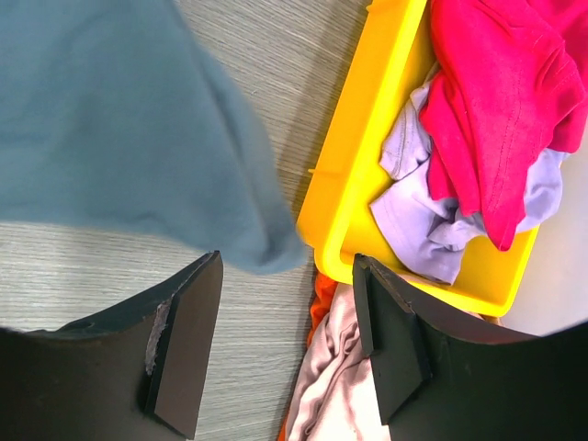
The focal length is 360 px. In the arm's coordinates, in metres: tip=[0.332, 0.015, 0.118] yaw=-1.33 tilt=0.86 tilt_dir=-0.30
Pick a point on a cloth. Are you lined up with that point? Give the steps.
Cloth: pixel (491, 121)
Going straight down, the gripper lands at: (210, 224)
Gap right in the image ≈ 0.198 m
Gap up in the image ≈ 0.073 m
Image right, in the arm's axes = (cos(yaw), sin(yaw)) = (cos(-1.33), sin(-1.33)) = (0.238, -0.971)
Image up, in the arm's axes = (-sin(yaw), cos(yaw)) = (0.971, 0.238)
Move = gap right × image right + gap up × image up = 0.198 × (0.238, -0.971) + 0.073 × (0.971, 0.238) = (0.118, -0.175) m
Goal = tip + move = (0.332, 0.015) + (0.118, -0.175) = (0.450, -0.160) m
Length of the move = √(0.118² + (-0.175)²) = 0.211 m
Lined up (within 0.02 m)? 0.211 ≥ 0.02, so no
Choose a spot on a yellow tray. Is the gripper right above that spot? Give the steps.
Yellow tray: pixel (392, 59)
Going straight down, the gripper lands at: (210, 224)
Gap right in the image ≈ 0.093 m
Gap up in the image ≈ 0.103 m
Image right, in the arm's axes = (cos(yaw), sin(yaw)) = (cos(-1.33), sin(-1.33)) = (0.238, -0.971)
Image up, in the arm's axes = (-sin(yaw), cos(yaw)) = (0.971, 0.238)
Move = gap right × image right + gap up × image up = 0.093 × (0.238, -0.971) + 0.103 × (0.971, 0.238) = (0.122, -0.066) m
Goal = tip + move = (0.332, 0.015) + (0.122, -0.066) = (0.454, -0.051) m
Length of the move = √(0.122² + (-0.066)²) = 0.139 m
Lined up (within 0.02 m)? 0.139 ≥ 0.02, so no
